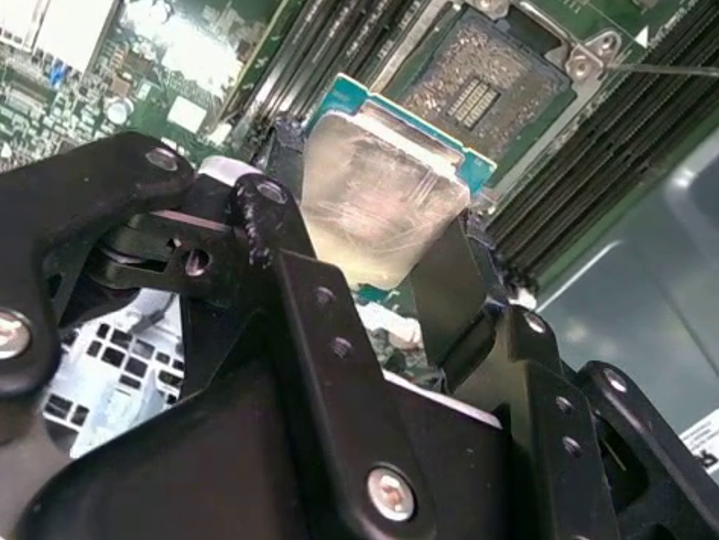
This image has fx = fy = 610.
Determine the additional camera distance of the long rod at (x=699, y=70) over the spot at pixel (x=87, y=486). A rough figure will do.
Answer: 174 mm
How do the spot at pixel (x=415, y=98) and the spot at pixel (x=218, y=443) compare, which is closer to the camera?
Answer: the spot at pixel (x=218, y=443)
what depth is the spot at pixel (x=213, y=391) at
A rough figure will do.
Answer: 73 mm
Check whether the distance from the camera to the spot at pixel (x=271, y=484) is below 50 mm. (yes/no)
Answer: no
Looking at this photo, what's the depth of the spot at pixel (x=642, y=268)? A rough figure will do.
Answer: 255 mm
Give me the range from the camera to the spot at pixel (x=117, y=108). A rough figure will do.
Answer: 240 mm
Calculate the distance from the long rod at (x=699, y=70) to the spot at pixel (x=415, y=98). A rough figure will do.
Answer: 107 mm
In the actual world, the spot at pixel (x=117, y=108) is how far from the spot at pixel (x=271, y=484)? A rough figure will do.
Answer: 216 mm
